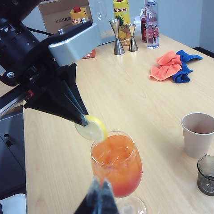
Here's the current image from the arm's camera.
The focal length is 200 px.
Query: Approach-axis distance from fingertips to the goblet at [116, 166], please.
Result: The goblet at [116, 166]: 13.1 cm.
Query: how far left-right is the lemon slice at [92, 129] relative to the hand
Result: Close to 3.6 cm to the left.
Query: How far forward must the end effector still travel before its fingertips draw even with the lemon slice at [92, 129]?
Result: The lemon slice at [92, 129] is 17.2 cm ahead.
